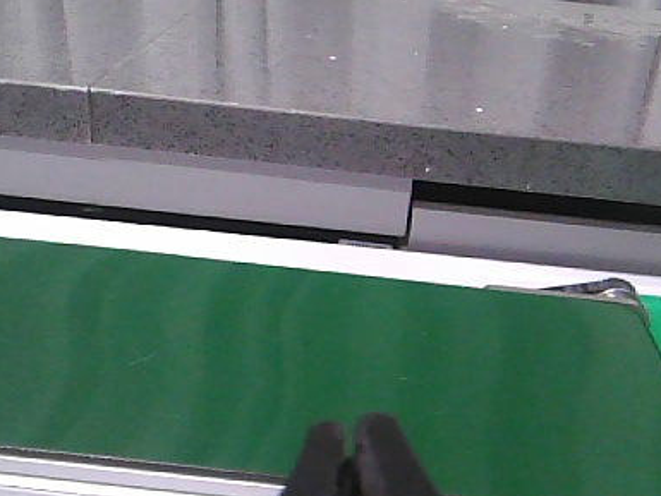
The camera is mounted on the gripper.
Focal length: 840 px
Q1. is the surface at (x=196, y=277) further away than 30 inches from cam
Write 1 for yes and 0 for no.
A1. 0

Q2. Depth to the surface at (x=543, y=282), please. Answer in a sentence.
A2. The image puts the surface at (x=543, y=282) at a depth of 22.7 inches.

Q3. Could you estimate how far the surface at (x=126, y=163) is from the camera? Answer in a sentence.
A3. The surface at (x=126, y=163) lies at roughly 23.0 inches from the camera.

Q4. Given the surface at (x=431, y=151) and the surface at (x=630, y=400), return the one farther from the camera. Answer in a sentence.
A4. Of the surface at (x=431, y=151) and the surface at (x=630, y=400), the more remote from the camera is the surface at (x=431, y=151).

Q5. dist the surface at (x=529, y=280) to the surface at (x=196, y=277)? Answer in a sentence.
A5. From the surface at (x=529, y=280) to the surface at (x=196, y=277) it is 10.6 inches.

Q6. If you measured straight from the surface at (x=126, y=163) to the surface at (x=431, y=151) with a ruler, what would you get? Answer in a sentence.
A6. As the crow flies, the surface at (x=126, y=163) to the surface at (x=431, y=151) is 8.2 inches.

